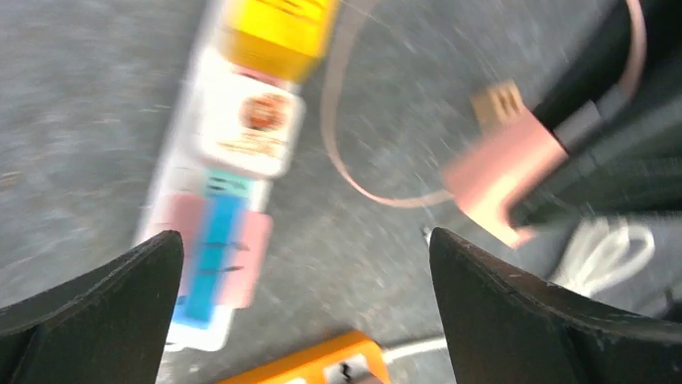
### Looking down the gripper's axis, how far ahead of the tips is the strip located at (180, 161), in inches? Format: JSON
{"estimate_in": 5.2}

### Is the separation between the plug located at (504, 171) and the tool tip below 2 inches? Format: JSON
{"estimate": false}

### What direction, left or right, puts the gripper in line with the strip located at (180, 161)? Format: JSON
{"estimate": "left"}

